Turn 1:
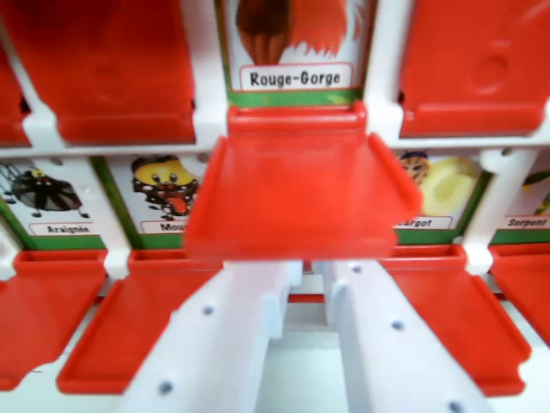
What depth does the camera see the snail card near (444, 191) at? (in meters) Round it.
0.07 m

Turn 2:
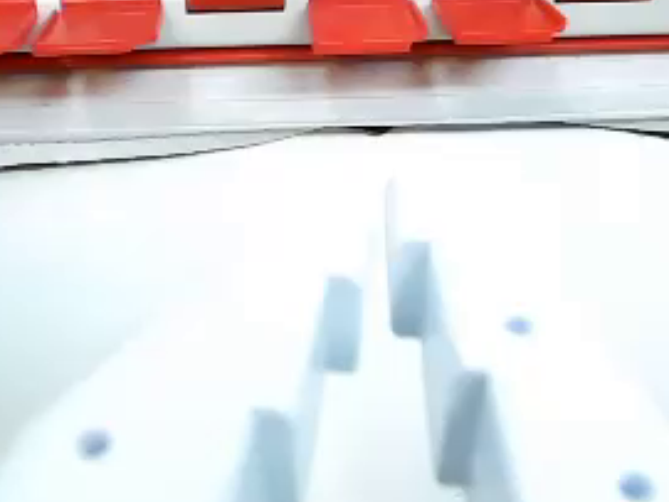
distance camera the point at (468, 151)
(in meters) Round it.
0.25 m

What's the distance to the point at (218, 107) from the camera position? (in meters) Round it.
0.23 m

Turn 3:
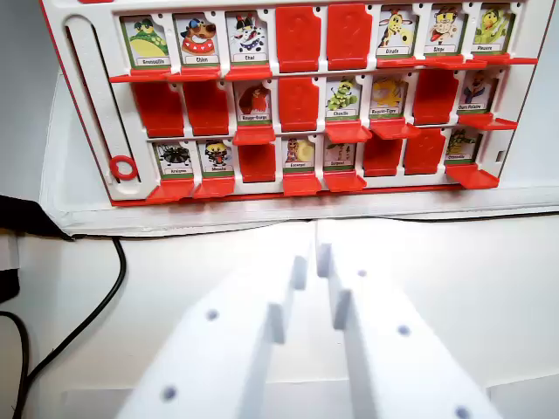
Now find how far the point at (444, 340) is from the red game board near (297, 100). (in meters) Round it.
0.21 m

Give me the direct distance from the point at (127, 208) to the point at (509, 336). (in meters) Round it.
0.32 m

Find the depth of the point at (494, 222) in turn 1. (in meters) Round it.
0.07 m

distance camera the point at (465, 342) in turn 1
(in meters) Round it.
0.06 m

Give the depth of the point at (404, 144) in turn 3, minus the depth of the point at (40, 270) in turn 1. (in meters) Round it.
0.15 m

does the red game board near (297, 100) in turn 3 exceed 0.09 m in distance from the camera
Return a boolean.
True

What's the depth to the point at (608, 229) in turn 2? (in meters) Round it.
0.25 m

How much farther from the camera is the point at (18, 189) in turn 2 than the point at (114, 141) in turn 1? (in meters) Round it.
0.18 m

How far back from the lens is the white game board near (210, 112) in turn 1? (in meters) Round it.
0.06 m

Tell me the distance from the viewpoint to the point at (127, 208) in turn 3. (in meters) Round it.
0.25 m

